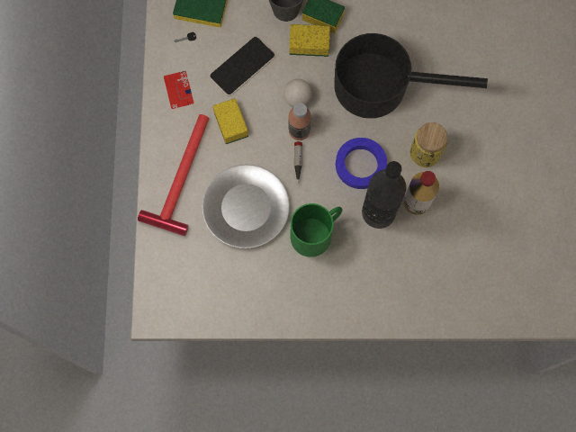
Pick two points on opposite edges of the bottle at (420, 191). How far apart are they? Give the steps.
Actual size ≈ 5.6 cm
Opposite edges: (409, 186), (433, 198)
Size in the image = √((433 − 409)² + (198 − 186)²) = 27 px
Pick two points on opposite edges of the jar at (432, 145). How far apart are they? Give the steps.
Actual size ≈ 7.0 cm
Opposite edges: (415, 137), (443, 151)
Size in the image = √((443 − 415)² + (151 − 137)²) = 31 px
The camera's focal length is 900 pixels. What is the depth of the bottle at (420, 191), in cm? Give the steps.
Distance = focal length × actual size ÷ size in the image = 900 × 5.6 ÷ 27 = 186.7 cm
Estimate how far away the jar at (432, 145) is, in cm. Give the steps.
Distance = focal length × actual size ÷ size in the image = 900 × 7.0 ÷ 31 = 203.2 cm
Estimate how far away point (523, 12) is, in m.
2.14
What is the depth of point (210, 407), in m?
2.52
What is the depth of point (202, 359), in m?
2.55
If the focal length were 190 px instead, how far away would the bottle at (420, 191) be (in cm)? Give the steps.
Distance = focal length × actual size ÷ size in the image = 190 × 5.6 ÷ 27 = 39.4 cm
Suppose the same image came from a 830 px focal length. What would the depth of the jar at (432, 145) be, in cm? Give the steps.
Distance = focal length × actual size ÷ size in the image = 830 × 7.0 ÷ 31 = 187.4 cm
